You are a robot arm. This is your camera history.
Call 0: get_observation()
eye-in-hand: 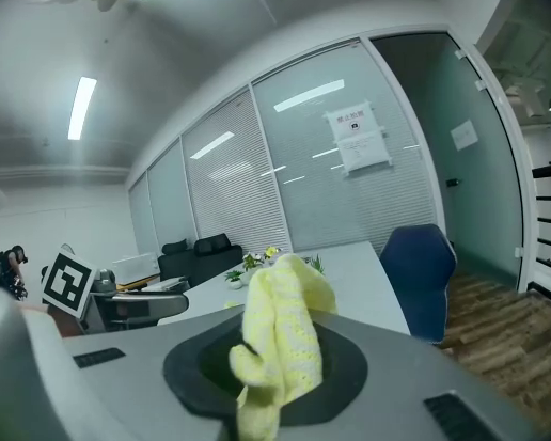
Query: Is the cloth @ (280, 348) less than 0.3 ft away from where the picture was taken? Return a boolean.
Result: true
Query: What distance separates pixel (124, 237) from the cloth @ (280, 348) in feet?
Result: approx 13.2 ft
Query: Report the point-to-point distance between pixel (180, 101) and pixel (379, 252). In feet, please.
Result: It comes to 9.5 ft.
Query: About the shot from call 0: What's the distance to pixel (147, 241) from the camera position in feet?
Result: That's 8.2 ft.
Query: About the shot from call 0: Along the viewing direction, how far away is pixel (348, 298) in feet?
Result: 1.5 ft from the camera.
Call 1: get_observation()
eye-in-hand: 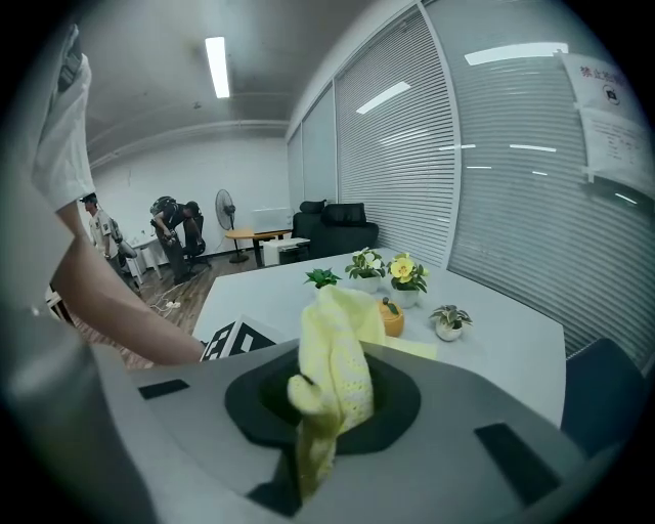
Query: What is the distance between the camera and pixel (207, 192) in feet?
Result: The camera is 8.7 ft from pixel (207, 192).
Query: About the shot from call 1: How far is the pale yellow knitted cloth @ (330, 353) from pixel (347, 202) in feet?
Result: Roughly 4.7 ft.
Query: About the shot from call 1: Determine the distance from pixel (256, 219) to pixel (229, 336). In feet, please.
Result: 5.5 ft
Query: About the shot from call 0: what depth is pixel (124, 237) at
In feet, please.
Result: Its depth is about 8.4 ft.
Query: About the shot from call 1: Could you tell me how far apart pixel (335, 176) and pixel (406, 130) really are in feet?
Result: approx 2.9 ft
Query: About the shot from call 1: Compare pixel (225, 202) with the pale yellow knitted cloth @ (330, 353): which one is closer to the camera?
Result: The pale yellow knitted cloth @ (330, 353) is nearer the lens.
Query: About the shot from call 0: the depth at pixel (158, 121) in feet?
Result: Somewhere near 6.7 ft.
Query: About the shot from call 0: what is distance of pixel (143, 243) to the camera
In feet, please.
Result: The depth is 8.5 ft.
